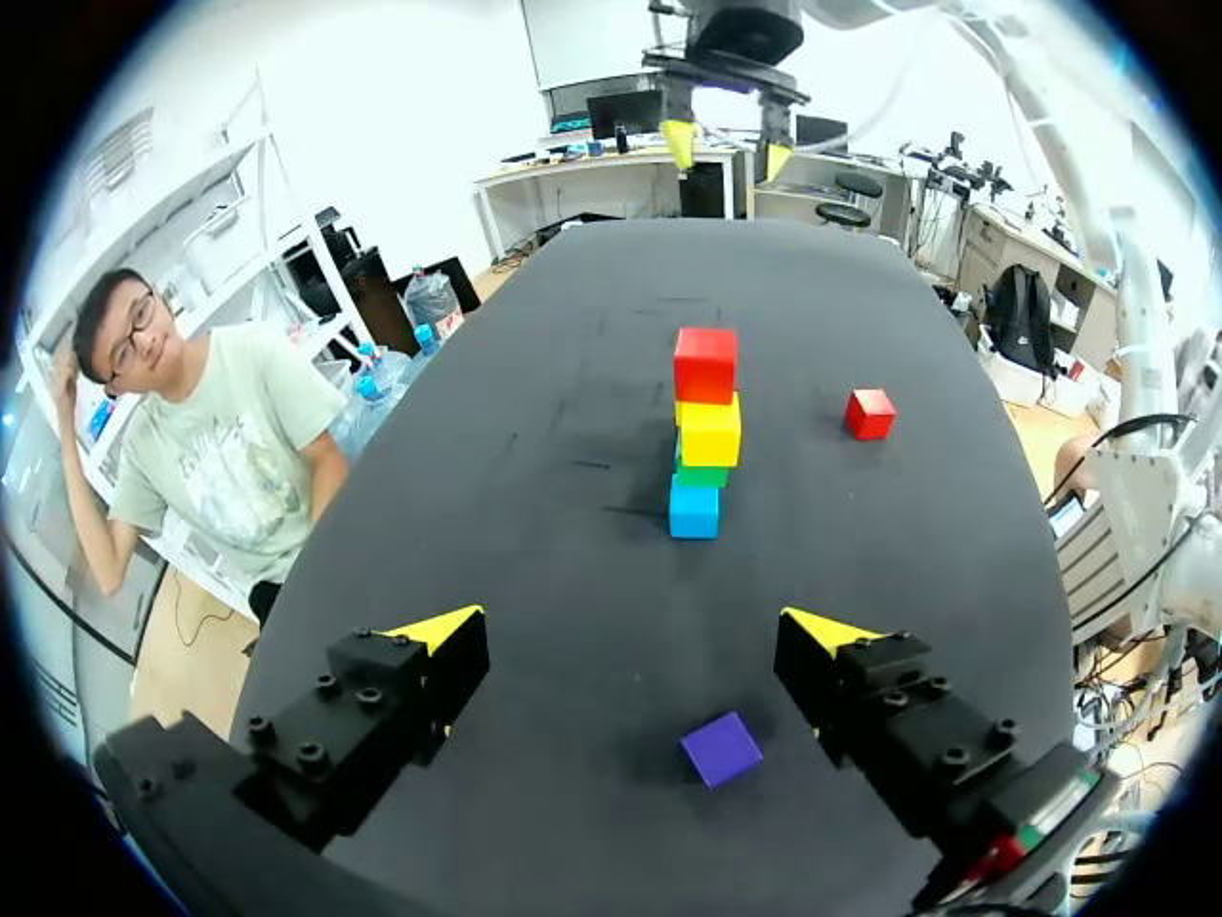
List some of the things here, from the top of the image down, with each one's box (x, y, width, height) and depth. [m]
- white desk: [475, 147, 279, 111], 2.667 m
- white desk: [752, 153, 159, 92], 2.078 m
- black stool: [815, 203, 56, 26], 1.550 m
- clear plastic bottle: [414, 325, 27, 32], 1.121 m
- red cube: [674, 329, 63, 76], 0.191 m
- clear plastic bottle: [349, 376, 46, 77], 1.047 m
- red cube: [846, 390, 51, 49], 0.271 m
- yellow cube: [676, 392, 65, 76], 0.203 m
- green cube: [674, 441, 55, 48], 0.232 m
- blue cube: [668, 474, 52, 65], 0.239 m
- purple cube: [682, 713, 80, 76], 0.154 m

